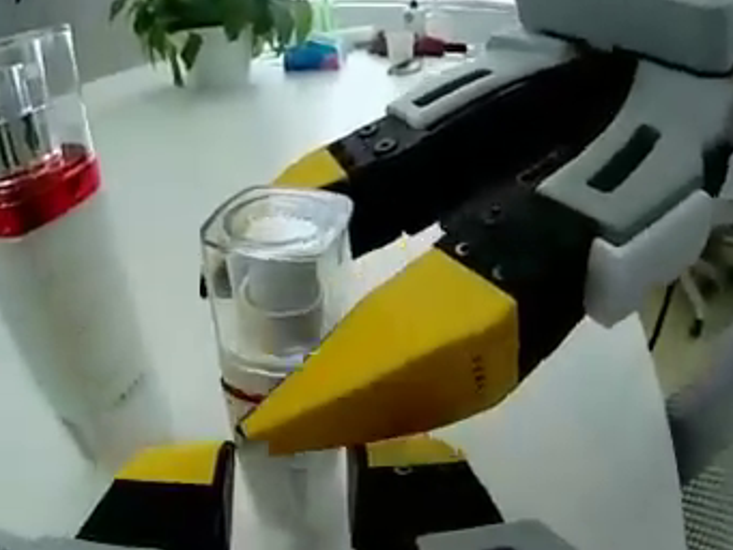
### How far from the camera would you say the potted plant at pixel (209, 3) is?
Maybe 25.8 inches.

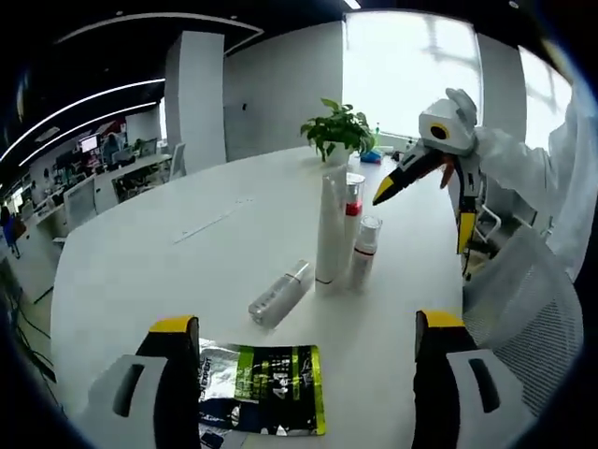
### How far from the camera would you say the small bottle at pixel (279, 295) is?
Maybe 10.1 inches.

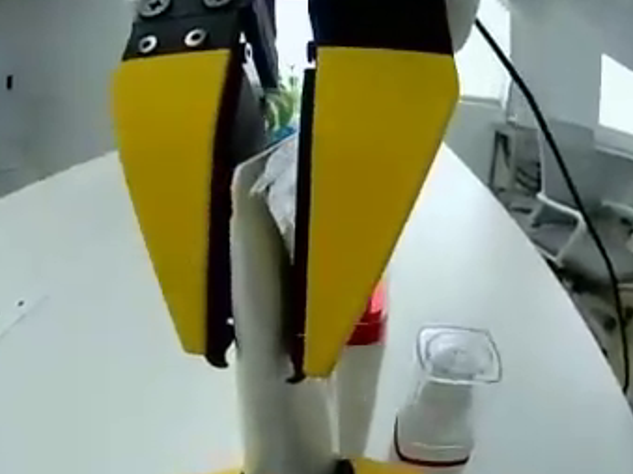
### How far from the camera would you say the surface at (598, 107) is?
Maybe 78.2 inches.

